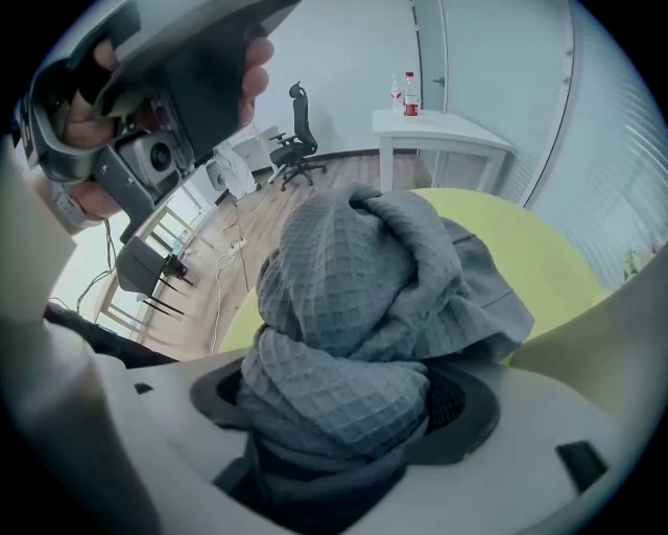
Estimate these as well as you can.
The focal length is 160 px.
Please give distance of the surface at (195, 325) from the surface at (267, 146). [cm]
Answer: 261.5 cm
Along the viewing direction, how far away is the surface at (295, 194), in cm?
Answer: 180.7 cm
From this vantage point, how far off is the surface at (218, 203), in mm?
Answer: 2396 mm
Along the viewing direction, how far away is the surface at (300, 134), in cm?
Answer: 151.0 cm
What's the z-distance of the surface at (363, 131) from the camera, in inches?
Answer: 70.6 in
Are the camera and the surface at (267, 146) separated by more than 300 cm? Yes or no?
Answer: no
